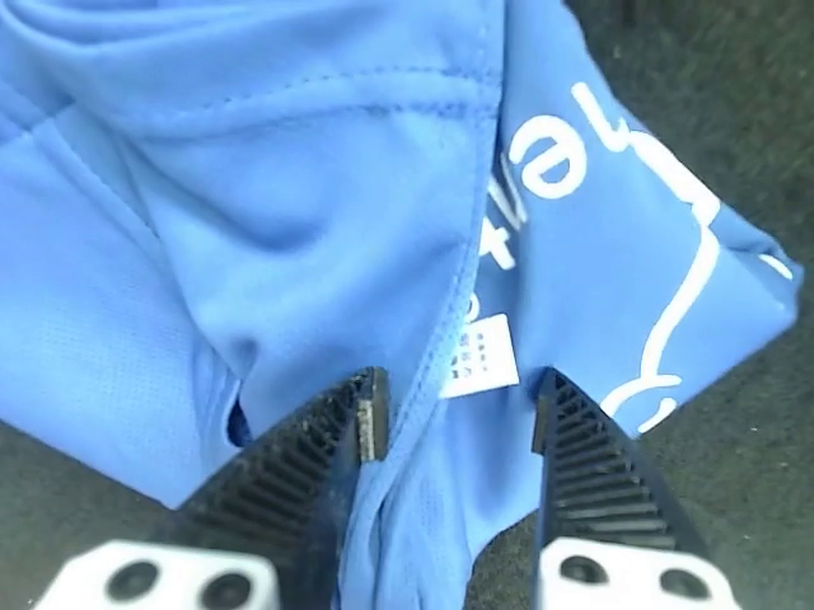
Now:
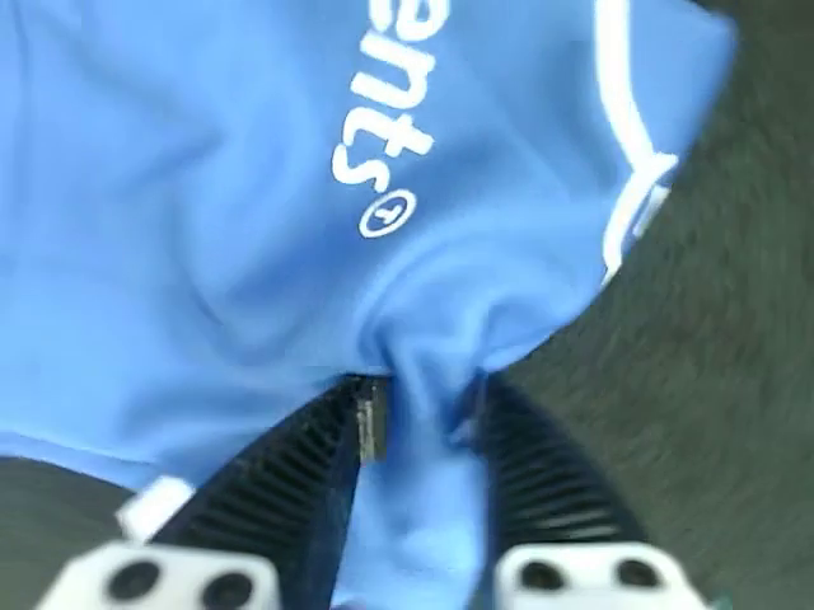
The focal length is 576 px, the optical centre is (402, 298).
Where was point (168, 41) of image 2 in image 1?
[626, 312]
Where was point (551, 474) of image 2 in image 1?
on the gripper
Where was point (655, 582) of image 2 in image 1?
on the gripper
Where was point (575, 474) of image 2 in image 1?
on the gripper
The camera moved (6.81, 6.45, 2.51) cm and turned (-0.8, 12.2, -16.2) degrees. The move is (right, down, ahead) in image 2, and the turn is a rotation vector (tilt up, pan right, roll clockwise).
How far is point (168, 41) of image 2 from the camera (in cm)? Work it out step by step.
Same point in image 1: (626, 312)
Lens distortion: small
Without the rotation = (626, 312) rotated by (0.8, -12.2, 16.2) degrees = (484, 345)
Shift in x = 484 - 168 = 316 px
Pixels from centre = 484 - 402 = 82 px
Depth = (focal length * move right - pixels from centre * move ahead) / shift = (576 * 6.81 - 82 * 2.51) / 316 = (3922.56 - 205.82) / 316 = 3716.74 / 316 = 11.8 cm
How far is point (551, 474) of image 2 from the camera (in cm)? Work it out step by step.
Same point in image 1: it moves with the camera, so can't triangulate
Estimated depth ≈ 9.7 cm
